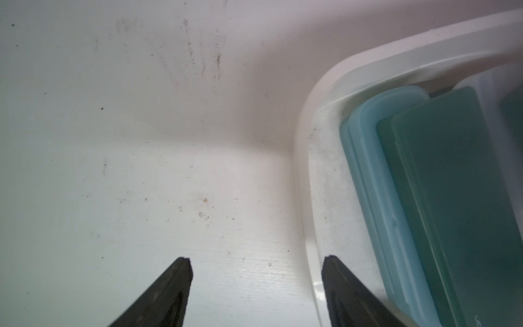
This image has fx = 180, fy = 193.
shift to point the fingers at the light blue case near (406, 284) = 13.8 cm to the right, then 8.6 cm down
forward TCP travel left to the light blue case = 4.2 cm
